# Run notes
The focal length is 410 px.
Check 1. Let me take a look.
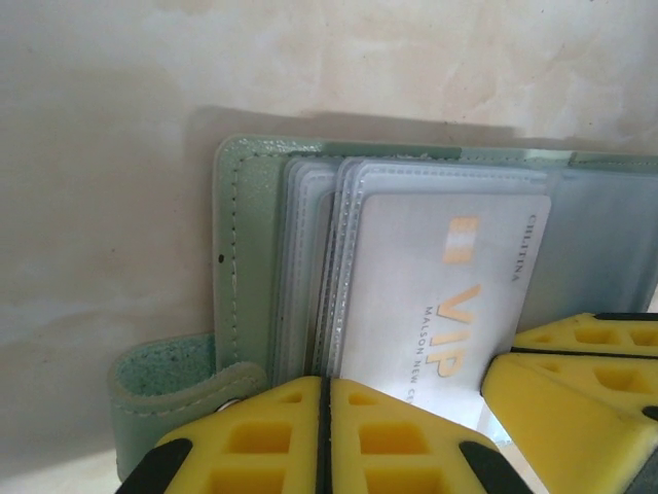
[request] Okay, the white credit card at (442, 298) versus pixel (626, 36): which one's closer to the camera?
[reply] the white credit card at (442, 298)
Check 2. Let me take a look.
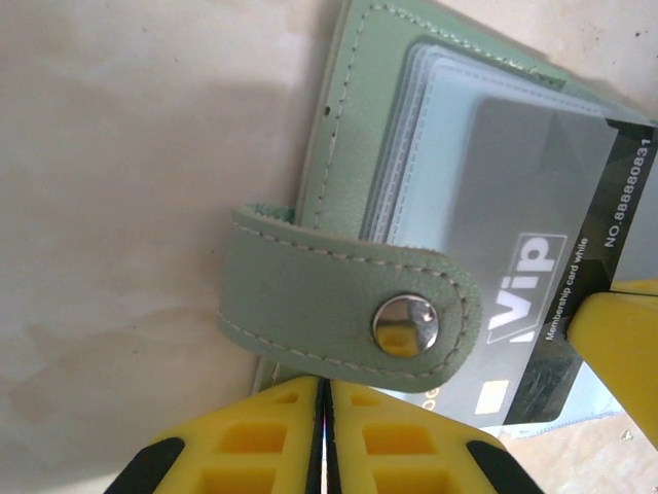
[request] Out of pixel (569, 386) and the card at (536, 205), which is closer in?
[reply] the card at (536, 205)
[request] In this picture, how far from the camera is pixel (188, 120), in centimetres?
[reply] 6.8 cm
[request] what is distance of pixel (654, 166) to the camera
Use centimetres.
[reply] 11.2 cm
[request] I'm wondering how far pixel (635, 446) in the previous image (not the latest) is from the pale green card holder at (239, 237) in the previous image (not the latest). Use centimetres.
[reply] 9.1 cm
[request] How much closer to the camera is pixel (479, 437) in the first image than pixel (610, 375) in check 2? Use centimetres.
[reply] 3.4 cm
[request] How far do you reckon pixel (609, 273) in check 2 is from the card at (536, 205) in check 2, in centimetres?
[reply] 4.0 cm
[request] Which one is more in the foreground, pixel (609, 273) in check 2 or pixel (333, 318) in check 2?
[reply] pixel (333, 318) in check 2
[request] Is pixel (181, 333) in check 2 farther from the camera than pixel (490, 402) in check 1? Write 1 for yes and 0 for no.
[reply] 0
